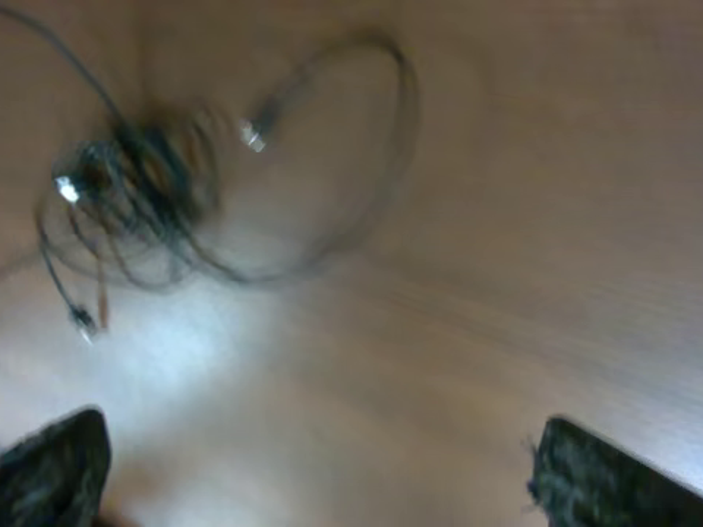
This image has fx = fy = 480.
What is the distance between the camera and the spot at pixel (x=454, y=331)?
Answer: Around 0.271 m.
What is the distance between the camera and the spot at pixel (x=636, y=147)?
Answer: Around 0.216 m.
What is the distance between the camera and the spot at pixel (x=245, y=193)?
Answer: Around 0.310 m.
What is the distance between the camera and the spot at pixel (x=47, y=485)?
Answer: Around 0.072 m.
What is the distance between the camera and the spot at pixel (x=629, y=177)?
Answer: Around 0.220 m.
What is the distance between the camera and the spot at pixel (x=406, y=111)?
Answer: Around 0.255 m.
